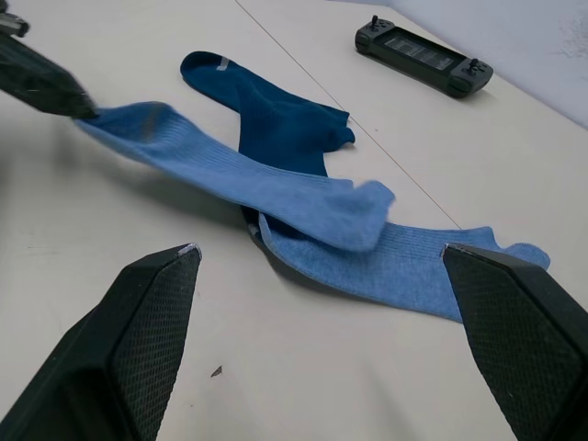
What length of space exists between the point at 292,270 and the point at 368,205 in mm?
82

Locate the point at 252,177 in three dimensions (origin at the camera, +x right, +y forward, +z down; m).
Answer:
(-0.030, 0.276, -0.032)

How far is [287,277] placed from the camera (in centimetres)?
23.3

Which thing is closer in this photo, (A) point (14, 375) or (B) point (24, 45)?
(A) point (14, 375)

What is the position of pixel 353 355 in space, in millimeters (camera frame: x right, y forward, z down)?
(35, 205, 78)

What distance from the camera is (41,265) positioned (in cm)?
20.2

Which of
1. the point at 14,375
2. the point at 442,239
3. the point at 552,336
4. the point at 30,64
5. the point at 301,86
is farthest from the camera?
the point at 301,86

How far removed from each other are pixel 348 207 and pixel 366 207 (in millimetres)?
14

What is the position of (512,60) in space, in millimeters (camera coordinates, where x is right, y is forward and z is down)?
(394, 628, -284)

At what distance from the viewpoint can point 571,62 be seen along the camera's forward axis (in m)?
0.555

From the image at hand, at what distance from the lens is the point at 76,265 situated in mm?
207

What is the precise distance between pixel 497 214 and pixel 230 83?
0.307 m

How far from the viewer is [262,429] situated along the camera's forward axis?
0.547 feet

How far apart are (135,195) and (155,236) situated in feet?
0.139

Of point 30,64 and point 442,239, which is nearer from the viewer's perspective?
point 30,64

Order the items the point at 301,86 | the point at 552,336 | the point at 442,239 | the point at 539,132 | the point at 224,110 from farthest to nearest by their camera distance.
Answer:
the point at 539,132, the point at 301,86, the point at 224,110, the point at 442,239, the point at 552,336

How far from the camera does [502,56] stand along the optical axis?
64.2 centimetres

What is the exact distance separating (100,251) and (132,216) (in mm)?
34

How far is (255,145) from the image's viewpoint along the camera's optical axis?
12.50 inches

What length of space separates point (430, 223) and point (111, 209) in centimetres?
24.7

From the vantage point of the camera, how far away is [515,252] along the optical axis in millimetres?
285

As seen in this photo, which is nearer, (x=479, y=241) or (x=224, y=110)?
(x=479, y=241)

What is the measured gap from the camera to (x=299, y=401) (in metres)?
0.181
